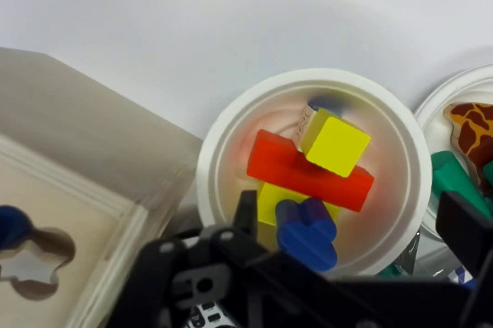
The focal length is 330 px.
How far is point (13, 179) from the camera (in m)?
0.135
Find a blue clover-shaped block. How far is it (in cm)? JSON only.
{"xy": [308, 241], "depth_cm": 20.2}
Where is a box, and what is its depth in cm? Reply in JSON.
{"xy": [95, 219], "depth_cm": 13.9}
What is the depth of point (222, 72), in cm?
25.6
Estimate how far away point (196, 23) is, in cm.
24.7
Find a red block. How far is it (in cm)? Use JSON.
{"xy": [263, 156], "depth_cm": 23.0}
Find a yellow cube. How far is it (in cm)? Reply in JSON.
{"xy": [338, 146], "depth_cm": 20.2}
